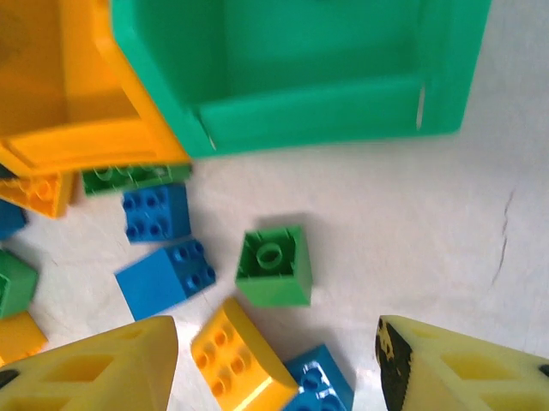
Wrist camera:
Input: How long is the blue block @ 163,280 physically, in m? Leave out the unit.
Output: 0.048
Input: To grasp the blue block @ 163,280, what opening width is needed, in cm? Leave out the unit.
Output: 2.9
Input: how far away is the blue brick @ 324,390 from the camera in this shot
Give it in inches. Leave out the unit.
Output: 6.6
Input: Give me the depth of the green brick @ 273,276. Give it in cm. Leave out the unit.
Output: 16.9
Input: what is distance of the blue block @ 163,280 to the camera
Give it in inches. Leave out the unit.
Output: 7.0
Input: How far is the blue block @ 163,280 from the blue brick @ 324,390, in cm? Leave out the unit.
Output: 9.9
